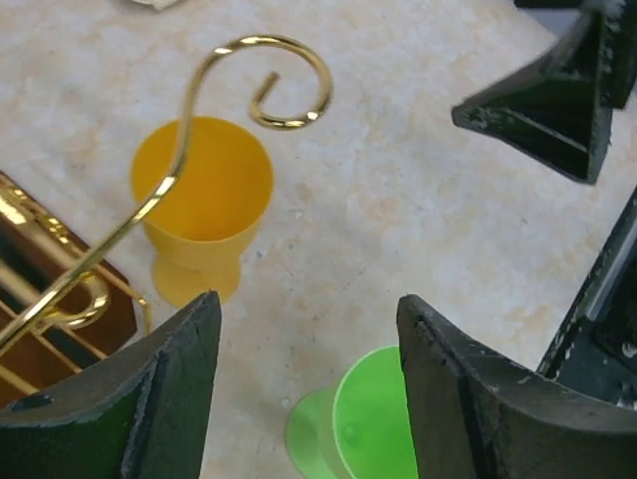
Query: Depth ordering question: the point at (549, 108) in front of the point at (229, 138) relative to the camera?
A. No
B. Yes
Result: B. Yes
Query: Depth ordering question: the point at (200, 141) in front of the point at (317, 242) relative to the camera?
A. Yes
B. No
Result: A. Yes
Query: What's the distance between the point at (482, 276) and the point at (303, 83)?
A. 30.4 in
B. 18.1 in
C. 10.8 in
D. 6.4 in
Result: C. 10.8 in
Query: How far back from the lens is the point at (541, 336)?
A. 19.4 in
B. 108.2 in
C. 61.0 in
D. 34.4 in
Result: A. 19.4 in
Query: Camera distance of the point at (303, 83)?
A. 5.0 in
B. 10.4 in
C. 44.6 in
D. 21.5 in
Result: D. 21.5 in
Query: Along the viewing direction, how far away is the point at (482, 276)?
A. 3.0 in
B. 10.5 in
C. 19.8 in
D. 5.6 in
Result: C. 19.8 in
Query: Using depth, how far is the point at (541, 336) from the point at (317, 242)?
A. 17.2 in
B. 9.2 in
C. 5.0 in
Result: B. 9.2 in
